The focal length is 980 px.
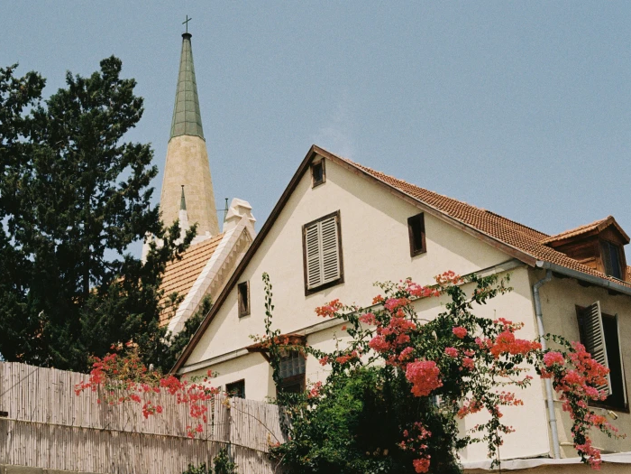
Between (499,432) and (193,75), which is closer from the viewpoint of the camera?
(499,432)

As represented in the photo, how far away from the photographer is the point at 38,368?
49.1ft

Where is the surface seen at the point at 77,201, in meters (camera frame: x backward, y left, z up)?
(-24.39, 5.91, 0.88)

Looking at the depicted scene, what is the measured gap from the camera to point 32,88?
2655 centimetres

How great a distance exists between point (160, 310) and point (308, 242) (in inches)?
169

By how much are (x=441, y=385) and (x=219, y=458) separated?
4162mm

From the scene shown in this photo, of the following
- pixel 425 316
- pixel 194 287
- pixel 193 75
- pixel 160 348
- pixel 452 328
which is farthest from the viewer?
pixel 193 75

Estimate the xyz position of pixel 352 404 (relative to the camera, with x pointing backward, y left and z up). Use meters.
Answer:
(-18.25, -0.68, -3.11)

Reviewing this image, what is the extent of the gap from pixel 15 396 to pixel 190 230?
11.5 m

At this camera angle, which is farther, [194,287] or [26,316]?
[194,287]

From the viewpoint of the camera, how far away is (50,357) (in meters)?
23.3

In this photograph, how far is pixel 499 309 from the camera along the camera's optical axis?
20132 millimetres

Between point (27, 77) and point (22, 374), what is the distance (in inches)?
549

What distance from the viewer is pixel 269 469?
1829 cm

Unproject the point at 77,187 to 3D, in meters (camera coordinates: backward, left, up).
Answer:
(-24.39, 5.94, 1.23)

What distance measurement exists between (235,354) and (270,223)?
3.50 meters

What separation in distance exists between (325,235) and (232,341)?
3986 mm

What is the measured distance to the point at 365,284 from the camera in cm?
2289

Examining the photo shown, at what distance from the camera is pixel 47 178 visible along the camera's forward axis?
80.0ft

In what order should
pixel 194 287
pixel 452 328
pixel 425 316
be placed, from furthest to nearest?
pixel 194 287 → pixel 425 316 → pixel 452 328

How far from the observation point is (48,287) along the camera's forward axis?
2351 cm

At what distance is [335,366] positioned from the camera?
18.9 metres

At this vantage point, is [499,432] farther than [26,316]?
No
